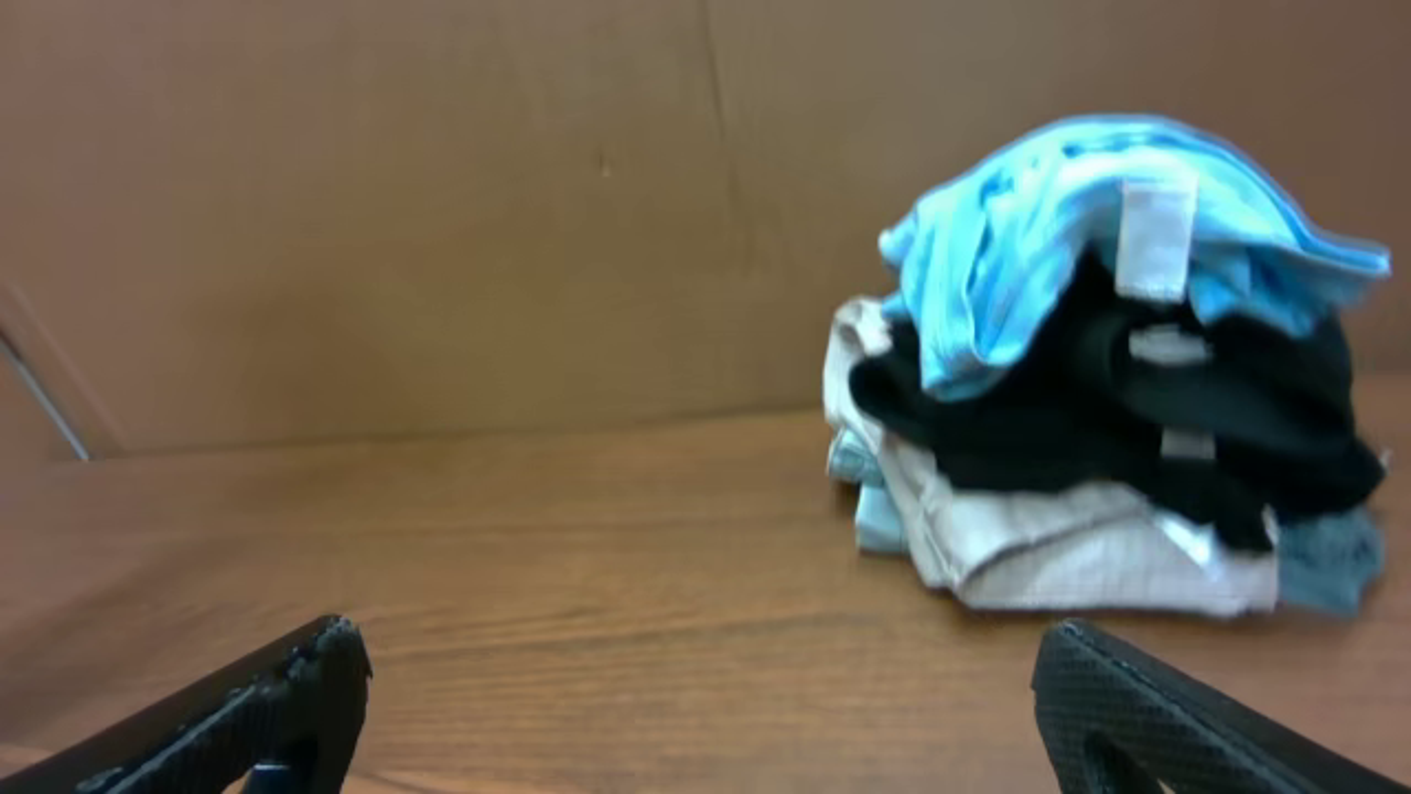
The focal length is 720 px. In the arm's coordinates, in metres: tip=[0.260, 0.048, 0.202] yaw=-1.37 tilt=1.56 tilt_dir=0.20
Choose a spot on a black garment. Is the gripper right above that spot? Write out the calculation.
Black garment: pixel (1065, 426)
Going straight down, the gripper lands: below the picture
Offset right in the picture ≈ 0.155 m
Offset up in the picture ≈ 0.234 m
Picture right, in the arm's axes = (cos(yaw), sin(yaw)) = (cos(-1.37), sin(-1.37)) = (0.199, -0.980)
Picture up, in the arm's axes = (-sin(yaw), cos(yaw)) = (0.980, 0.199)
Move = offset right * picture right + offset up * picture up = 0.155 * (0.199, -0.980) + 0.234 * (0.980, 0.199) = (0.260, -0.105) m
New position = tip + move = (0.260, 0.048) + (0.260, -0.105) = (0.520, -0.057) m
Distance to move = sqrt(0.260^2 + (-0.105)^2) = 0.280 m
Lined up (within 0.02 m)? 0.280 >= 0.02, so no
